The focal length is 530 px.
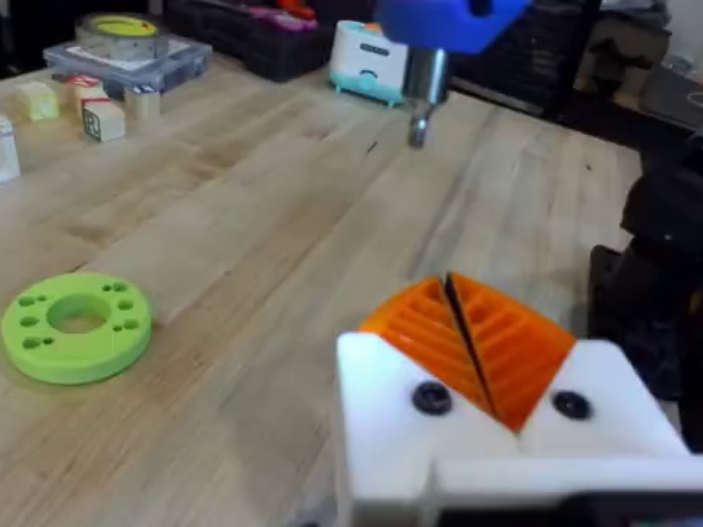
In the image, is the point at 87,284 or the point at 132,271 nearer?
the point at 87,284

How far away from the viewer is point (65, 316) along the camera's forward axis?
345mm

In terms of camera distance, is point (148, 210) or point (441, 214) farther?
point (441, 214)

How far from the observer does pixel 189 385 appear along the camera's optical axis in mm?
332

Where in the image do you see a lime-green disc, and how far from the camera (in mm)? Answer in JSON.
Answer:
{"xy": [76, 322], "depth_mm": 346}

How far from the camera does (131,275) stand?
399 millimetres

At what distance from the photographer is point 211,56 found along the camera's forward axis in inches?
32.66

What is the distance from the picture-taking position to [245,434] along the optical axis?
314 millimetres

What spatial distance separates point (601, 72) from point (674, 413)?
76.41 inches

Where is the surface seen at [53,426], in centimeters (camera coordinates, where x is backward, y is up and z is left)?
(-28.9, -9.2, 16.8)

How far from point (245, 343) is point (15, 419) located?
14.5 centimetres

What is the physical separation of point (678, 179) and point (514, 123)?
1.604 ft

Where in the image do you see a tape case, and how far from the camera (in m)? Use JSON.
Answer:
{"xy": [128, 46], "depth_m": 0.642}

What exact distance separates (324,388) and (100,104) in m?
0.402

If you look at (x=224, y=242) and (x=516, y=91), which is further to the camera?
(x=516, y=91)

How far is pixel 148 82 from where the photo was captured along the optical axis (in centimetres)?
63.2

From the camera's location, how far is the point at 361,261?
482 mm

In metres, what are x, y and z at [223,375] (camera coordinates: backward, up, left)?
(-0.345, -0.074, 0.084)

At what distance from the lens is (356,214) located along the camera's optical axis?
54.6 centimetres
